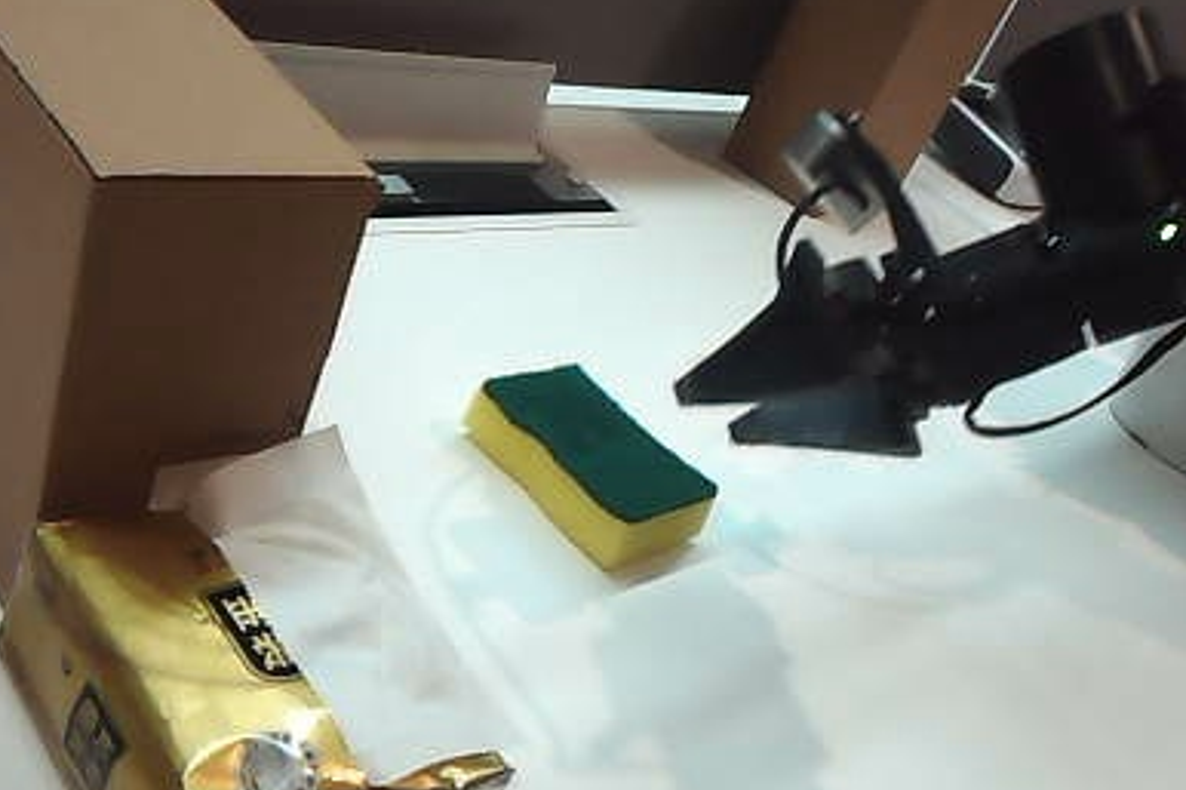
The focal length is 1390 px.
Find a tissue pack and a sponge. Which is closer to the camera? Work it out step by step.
Tissue pack: at (244, 733), depth: about 38.0 cm
Sponge: at (594, 465), depth: about 62.0 cm
Depths: 38.0 < 62.0
Closer: tissue pack
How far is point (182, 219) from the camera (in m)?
0.386
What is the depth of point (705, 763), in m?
0.535
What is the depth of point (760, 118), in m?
1.073
